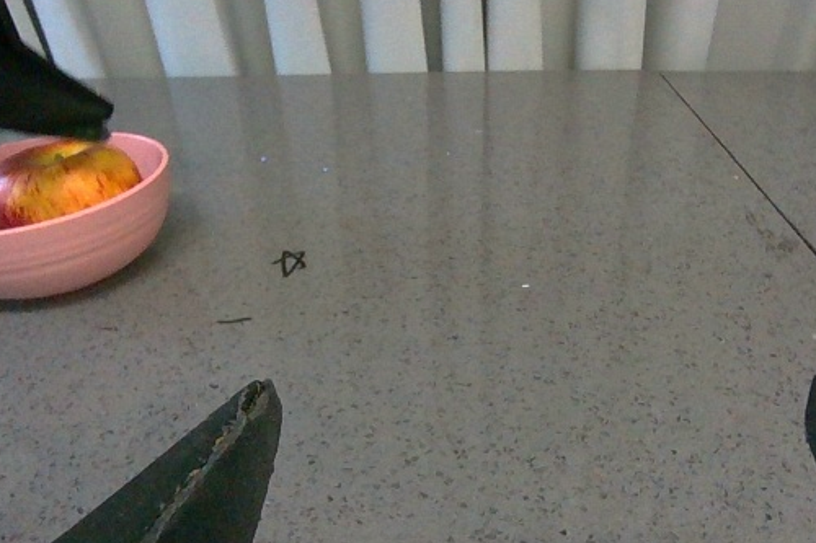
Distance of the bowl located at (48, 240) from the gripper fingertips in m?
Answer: 0.285 meters
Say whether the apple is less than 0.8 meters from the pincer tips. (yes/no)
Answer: yes
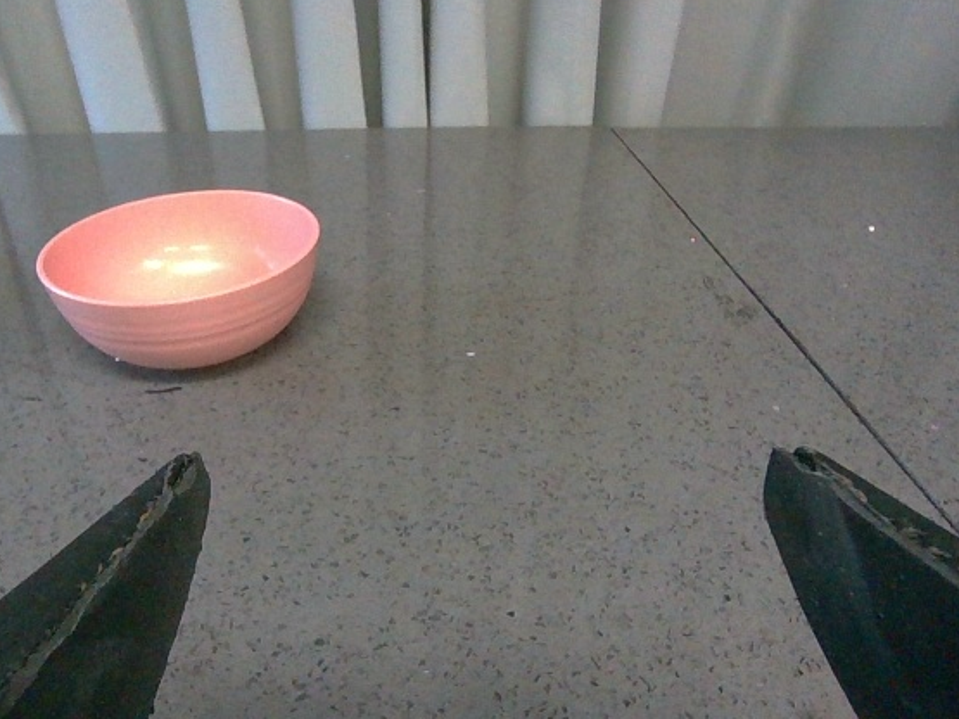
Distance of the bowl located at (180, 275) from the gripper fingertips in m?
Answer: 0.332 meters
